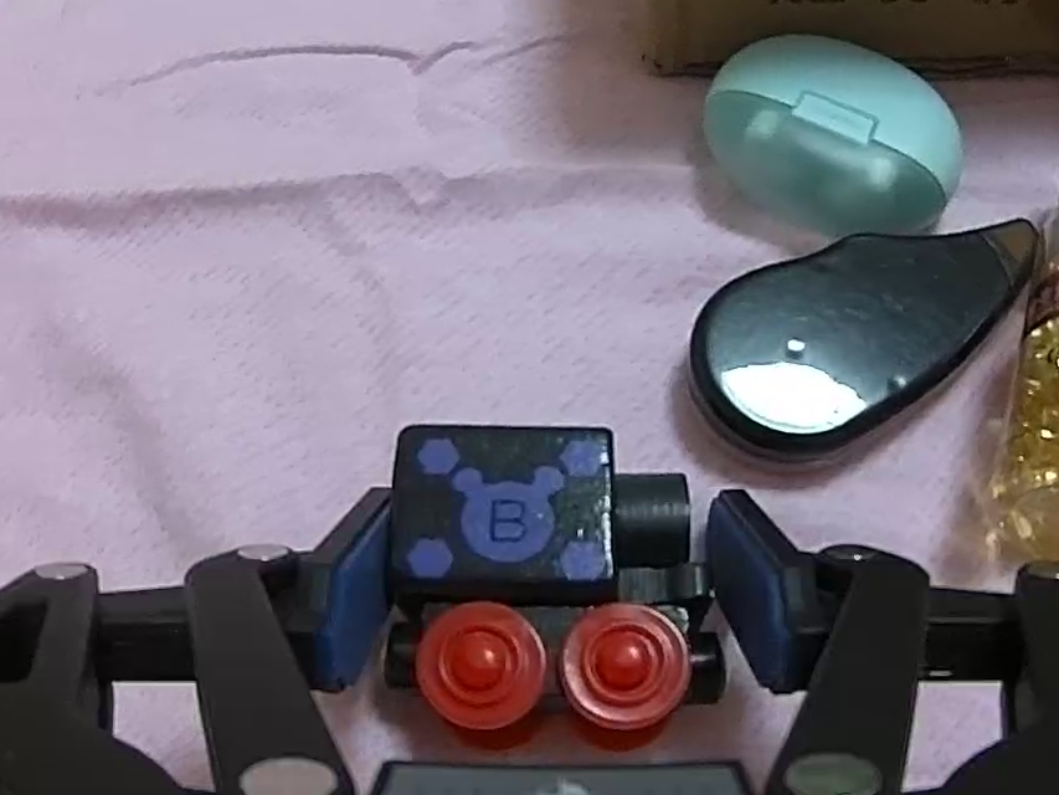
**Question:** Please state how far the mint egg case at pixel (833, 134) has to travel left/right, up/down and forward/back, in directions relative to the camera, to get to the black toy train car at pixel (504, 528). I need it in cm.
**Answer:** left 6 / down 7 / back 5

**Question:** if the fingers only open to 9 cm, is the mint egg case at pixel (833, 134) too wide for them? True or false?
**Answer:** False.

